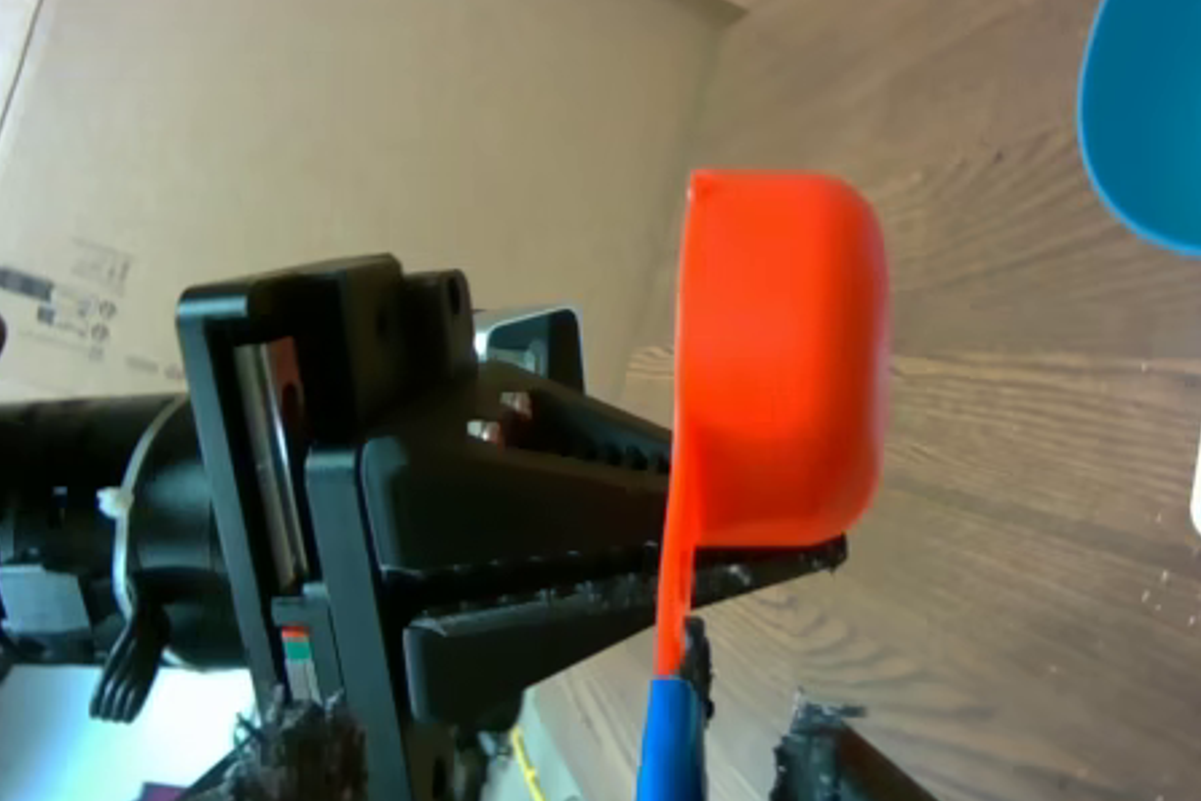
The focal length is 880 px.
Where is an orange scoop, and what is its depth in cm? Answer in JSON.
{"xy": [783, 267], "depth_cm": 11.8}
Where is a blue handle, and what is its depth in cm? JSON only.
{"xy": [670, 772], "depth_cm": 8.1}
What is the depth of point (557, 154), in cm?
98.0
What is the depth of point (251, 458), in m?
0.140
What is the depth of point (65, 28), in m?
0.842
